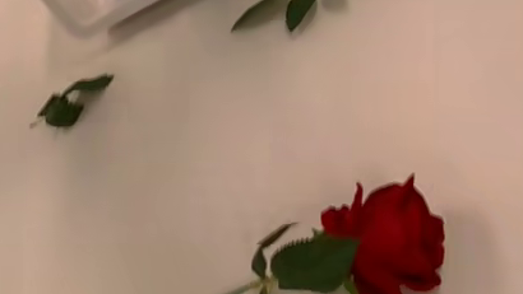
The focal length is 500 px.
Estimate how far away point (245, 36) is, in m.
0.560
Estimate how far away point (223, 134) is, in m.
0.502
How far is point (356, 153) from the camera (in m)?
0.426
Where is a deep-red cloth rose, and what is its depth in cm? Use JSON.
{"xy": [397, 234], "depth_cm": 31.4}
